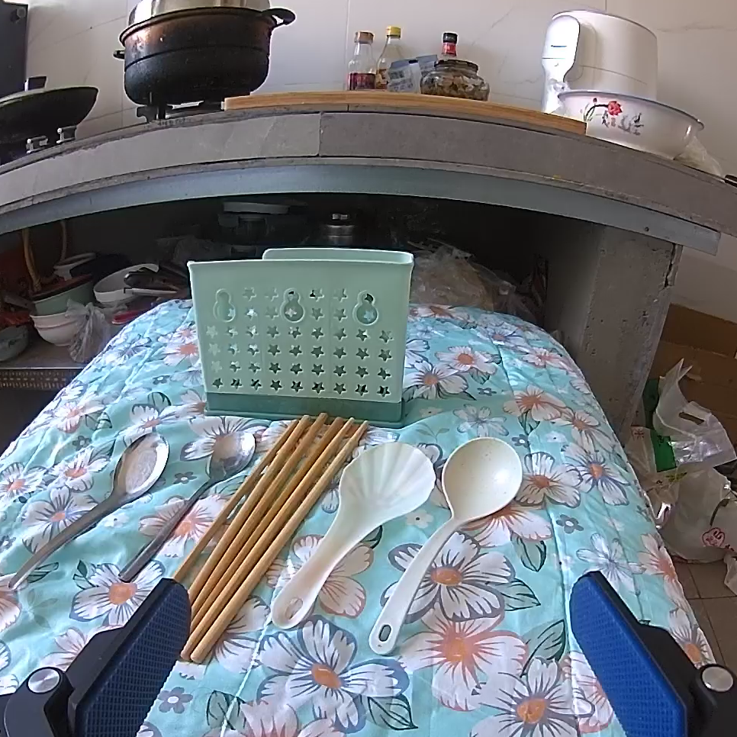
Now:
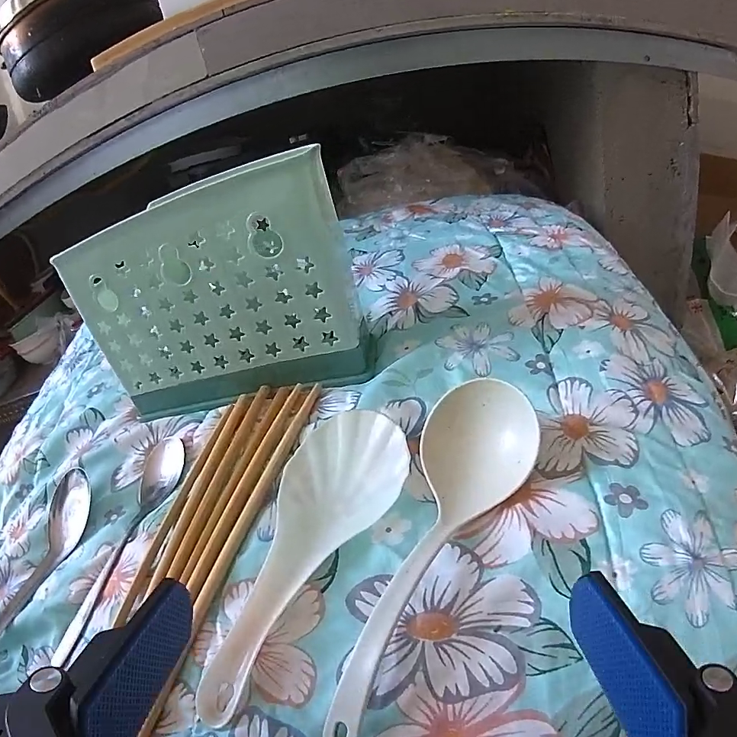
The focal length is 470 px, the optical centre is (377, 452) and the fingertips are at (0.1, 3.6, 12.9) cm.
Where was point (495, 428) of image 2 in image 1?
[492, 470]
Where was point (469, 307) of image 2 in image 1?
[475, 395]
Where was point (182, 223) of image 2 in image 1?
[309, 278]
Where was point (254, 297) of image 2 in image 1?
[342, 347]
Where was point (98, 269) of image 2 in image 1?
[227, 287]
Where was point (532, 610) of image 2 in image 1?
[509, 574]
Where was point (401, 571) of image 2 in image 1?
[427, 543]
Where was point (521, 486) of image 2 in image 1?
[505, 506]
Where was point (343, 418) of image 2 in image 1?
[389, 446]
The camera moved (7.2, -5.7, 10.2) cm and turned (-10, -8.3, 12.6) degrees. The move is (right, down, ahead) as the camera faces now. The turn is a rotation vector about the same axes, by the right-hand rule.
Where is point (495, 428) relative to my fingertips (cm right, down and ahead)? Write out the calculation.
Same point in image 1: (492, 470)
Lens distortion: small
Corrected for the turn = (492, 470) rotated by (10, 8.3, -12.6) degrees = (561, 352)
Shift in y = 352 - 428 = -76 px
Pixels from centre = 352 - 452 = -100 px
Depth = (focal length · move down - pixels from centre · move ahead) / shift = (470 · (-5.7) - (-100) · 10.2) / (-76) = (-2679 - (-1020)) / (-76) = -1659 / (-76) = 21.8 cm
Right of the camera = (x - centre x) · depth / focal length = (495 - 377) · 21.8 / 470 = 5.5 cm
Down from the camera = (y - centre y) · depth / focal length = (428 - 452) · 21.8 / 470 = -1.1 cm
From the fingertips = (right, down, depth) - fingertips = (5.5, -1.1, 21.8) - (0.1, 3.6, 12.9) = (5.4, -4.7, 8.9) cm
Between the fingers? no
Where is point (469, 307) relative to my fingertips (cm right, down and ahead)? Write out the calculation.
Same point in image 1: (475, 395)
Lens distortion: small
Corrected for the turn = (475, 395) rotated by (10, 8.3, -12.6) degrees = (528, 275)
Shift in x = 528 - 469 = 59 px
Pixels from centre = 528 - 377 = 151 px
Depth = (focal length · move right - pixels from centre · move ahead) / shift = (470 · 7.2 - 151 · 10.2) / 59 = (3384 - 1540.2) / 59 = 1843.8 / 59 = 31.3 cm
Right of the camera ≈ 6.4 cm
Down from the camera ≈ -10.1 cm
From the fingertips = (right, down, depth) - fingertips = (6.4, -10.1, 31.3) - (0.1, 3.6, 12.9) = (6.3, -13.7, 18.4) cm
Between the fingers? no
